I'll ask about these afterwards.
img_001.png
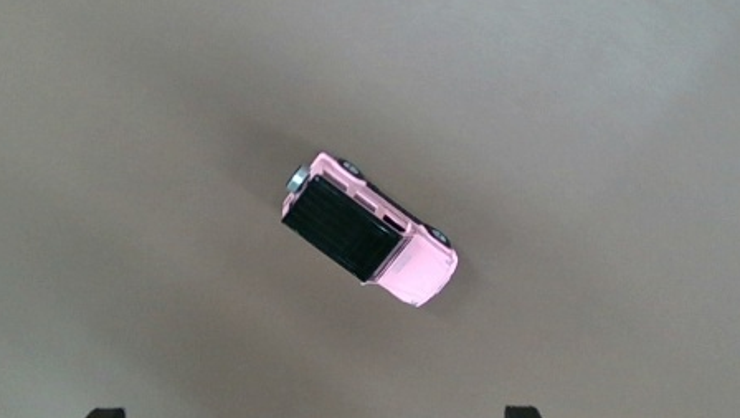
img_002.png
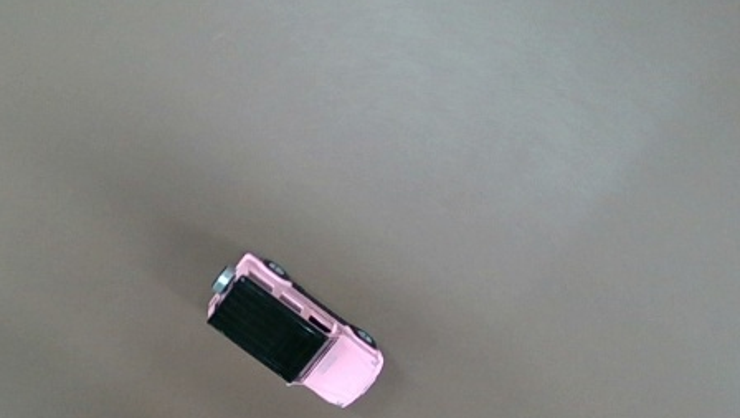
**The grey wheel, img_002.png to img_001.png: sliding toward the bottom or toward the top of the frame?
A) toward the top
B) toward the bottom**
A

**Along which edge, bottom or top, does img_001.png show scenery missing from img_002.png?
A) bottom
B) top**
A

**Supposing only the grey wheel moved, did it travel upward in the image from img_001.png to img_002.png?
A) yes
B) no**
B

